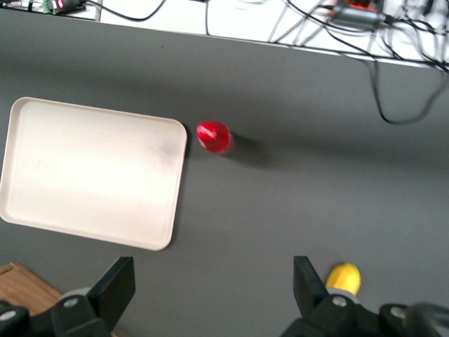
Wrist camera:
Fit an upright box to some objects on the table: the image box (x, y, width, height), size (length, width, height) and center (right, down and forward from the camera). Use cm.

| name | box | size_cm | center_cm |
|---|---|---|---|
| red bottle | [196, 121, 38, 33] | [4.5, 4.3, 18.1] | [-0.8, -4.5, 45.9] |

